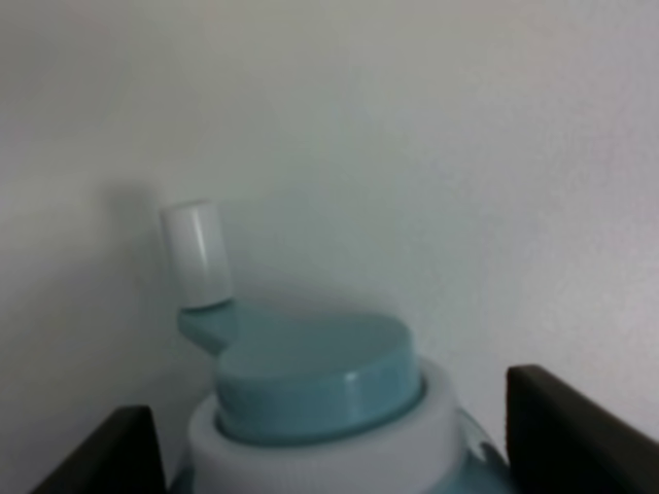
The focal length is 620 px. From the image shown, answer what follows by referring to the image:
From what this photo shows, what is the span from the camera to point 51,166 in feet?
0.450

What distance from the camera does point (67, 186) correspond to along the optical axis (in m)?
0.138

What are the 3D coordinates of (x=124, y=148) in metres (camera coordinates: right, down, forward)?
(-0.045, -0.021, 0.139)

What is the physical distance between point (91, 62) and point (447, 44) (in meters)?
0.080

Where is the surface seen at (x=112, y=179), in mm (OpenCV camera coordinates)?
(-47, -14, 139)

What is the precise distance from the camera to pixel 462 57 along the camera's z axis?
0.475ft

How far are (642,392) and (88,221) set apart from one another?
0.132 m

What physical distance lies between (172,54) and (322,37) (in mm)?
34

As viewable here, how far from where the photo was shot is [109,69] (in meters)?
0.139

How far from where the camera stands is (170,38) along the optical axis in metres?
0.140

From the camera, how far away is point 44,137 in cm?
13.7

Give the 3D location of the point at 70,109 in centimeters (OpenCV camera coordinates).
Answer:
(-5.6, -2.9, 13.8)

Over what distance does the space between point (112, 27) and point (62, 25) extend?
11 millimetres

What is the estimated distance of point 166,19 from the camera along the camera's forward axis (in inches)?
5.50

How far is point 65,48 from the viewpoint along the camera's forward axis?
13.7 centimetres

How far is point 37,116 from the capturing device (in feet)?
0.448
